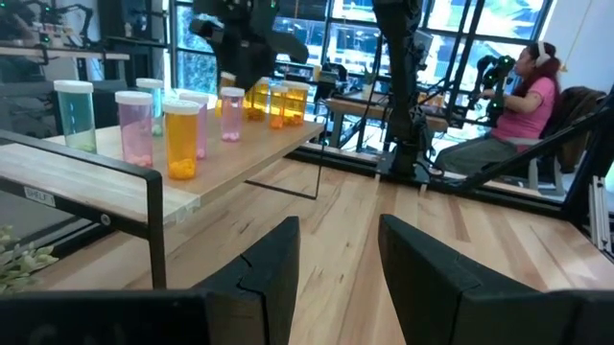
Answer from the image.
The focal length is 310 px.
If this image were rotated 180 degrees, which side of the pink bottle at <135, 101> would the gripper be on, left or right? Left.
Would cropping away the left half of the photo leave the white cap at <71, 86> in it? No.
